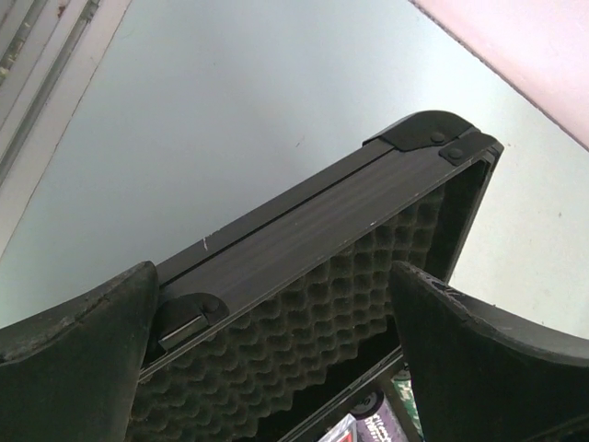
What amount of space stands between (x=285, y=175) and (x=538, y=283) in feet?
1.135

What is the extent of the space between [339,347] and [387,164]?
17.3 cm

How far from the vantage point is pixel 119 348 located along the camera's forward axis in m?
0.110

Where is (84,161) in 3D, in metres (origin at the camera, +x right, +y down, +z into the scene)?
(-0.155, -0.044, 0.283)

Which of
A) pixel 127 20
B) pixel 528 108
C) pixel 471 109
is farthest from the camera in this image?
pixel 528 108

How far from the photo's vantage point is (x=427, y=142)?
0.620 feet

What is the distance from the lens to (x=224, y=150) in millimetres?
322

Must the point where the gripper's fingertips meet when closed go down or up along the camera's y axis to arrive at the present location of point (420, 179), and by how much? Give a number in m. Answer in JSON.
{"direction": "up", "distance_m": 0.037}

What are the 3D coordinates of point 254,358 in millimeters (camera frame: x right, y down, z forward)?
(-23, 79, 227)

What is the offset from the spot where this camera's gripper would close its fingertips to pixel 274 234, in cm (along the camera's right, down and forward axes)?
(0.0, -1.3, 1.2)

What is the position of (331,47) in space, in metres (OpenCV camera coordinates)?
(0.033, -0.153, 0.351)

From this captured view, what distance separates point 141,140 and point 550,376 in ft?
0.965

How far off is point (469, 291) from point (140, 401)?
36.5 centimetres

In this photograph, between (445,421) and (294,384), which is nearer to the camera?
(445,421)

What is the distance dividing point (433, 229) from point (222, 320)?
154 mm

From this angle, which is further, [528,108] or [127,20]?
[528,108]

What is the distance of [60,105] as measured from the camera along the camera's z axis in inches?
11.06

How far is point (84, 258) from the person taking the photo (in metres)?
0.287

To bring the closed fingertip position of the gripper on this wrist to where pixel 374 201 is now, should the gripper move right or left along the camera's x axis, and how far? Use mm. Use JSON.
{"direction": "right", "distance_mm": 42}

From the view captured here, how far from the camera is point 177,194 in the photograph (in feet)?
1.018

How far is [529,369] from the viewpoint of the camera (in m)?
0.069

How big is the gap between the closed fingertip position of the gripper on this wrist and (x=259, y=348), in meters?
0.093

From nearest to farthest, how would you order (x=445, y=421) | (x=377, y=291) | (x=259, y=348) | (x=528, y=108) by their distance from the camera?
1. (x=445, y=421)
2. (x=259, y=348)
3. (x=377, y=291)
4. (x=528, y=108)

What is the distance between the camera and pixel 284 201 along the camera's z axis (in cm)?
17.2

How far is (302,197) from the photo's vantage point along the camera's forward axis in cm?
17.3

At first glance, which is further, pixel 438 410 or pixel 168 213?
pixel 168 213

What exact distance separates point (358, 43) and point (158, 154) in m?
0.205
